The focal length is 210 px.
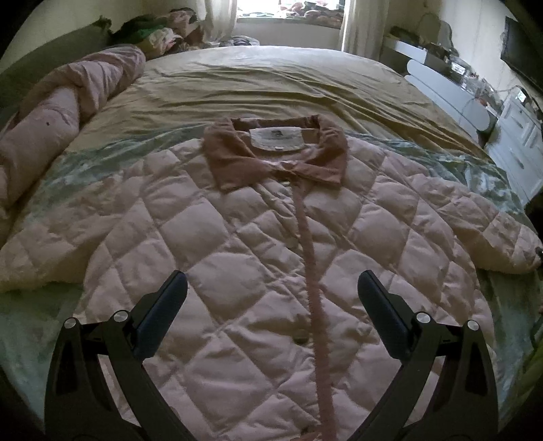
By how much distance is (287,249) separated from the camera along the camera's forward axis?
219 mm

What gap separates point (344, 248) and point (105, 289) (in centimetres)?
27.8

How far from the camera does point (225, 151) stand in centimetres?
29.7

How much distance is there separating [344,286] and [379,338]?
0.067 m

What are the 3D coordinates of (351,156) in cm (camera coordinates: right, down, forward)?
(12.9, -9.6, 30.9)

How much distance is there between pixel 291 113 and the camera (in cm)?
44.0

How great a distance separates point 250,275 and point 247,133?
0.256 m

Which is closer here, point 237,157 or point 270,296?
point 270,296

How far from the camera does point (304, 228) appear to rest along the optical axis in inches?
9.27

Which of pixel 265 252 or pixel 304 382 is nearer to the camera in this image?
pixel 304 382

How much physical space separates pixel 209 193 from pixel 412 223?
268 millimetres

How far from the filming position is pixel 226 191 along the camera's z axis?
264 millimetres

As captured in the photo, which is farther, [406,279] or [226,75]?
[226,75]

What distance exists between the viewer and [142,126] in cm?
42.6

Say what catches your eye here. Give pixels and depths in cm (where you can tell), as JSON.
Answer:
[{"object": "pale pink quilted jacket", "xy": [237, 257], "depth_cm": 21.2}, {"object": "pale green patterned cover", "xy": [475, 169]}, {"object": "bed", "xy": [271, 84], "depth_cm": 54.5}, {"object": "rolled pink duvet", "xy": [61, 115]}, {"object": "cluttered shelf", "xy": [475, 101]}]

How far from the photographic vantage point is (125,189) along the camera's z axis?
26.0 cm

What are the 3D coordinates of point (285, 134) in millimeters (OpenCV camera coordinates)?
(25, -143, 349)

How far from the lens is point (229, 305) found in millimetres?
180
